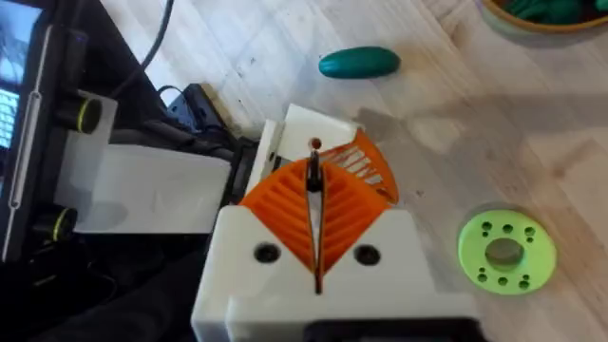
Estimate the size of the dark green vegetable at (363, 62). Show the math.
True span ~ 8.9 cm
Endpoints: (319, 62), (399, 62)
Apparent span = 399 - 319 = 80 px
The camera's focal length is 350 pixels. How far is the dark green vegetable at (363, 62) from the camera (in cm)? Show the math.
Distance from the camera = focal length * true span / apparent span = 350 * 8.9 / 80 = 38.9 cm
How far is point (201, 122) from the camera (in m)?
0.494
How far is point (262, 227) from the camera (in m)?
0.129
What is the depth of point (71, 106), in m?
0.177
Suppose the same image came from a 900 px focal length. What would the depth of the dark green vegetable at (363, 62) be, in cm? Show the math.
Distance from the camera = focal length * true span / apparent span = 900 * 8.9 / 80 = 100.1 cm
